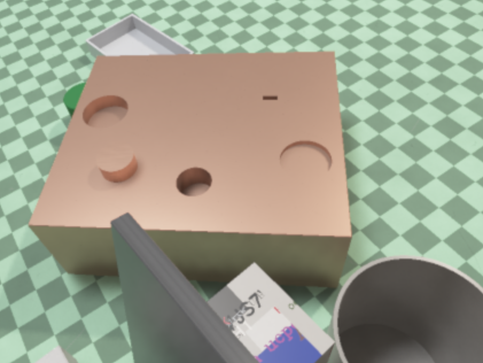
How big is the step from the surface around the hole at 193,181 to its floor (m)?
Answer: 0.017
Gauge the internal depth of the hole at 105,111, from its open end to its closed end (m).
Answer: 0.012
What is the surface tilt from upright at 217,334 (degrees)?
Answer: 78
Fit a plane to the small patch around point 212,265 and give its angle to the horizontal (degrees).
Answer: 90
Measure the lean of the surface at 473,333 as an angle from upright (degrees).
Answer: 0
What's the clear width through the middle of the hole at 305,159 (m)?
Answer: 0.033
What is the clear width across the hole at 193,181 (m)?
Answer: 0.023
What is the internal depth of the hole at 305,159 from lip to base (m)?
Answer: 0.004
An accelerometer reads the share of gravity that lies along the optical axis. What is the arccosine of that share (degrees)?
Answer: 37
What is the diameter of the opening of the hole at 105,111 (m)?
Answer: 0.035
